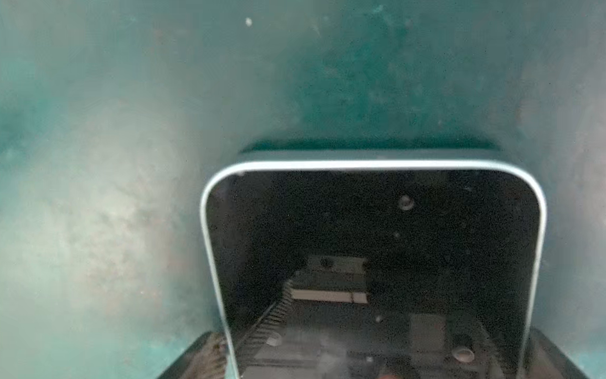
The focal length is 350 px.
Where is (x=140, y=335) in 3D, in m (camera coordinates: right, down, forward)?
(-0.044, 0.038, 0.117)

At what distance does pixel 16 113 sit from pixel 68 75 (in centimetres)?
1.7

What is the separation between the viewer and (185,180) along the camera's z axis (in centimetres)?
9.2

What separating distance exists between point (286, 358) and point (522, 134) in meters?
0.079

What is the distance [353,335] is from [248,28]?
73 mm

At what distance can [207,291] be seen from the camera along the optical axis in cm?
10.5

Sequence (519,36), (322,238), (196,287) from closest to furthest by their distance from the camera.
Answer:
(519,36), (322,238), (196,287)

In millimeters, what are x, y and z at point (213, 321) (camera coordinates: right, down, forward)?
(-23, 34, 109)

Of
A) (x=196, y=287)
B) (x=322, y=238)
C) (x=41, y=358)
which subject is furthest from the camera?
(x=41, y=358)

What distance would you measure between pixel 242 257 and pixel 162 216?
0.077 feet

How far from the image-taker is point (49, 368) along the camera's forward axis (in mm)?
129

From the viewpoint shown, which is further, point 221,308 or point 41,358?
point 41,358

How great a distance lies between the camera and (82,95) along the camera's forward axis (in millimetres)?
89

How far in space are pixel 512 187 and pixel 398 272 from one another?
0.032 m

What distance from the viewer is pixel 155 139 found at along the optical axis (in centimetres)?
8.9

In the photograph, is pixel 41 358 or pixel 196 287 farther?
pixel 41 358

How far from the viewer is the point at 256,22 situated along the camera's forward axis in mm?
73

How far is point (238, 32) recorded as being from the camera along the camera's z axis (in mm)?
75

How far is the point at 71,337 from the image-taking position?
12.2 cm

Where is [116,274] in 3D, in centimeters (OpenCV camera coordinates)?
(-4.7, 2.0, 10.9)

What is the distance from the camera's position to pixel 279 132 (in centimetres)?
8.2

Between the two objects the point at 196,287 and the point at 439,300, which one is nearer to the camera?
the point at 439,300
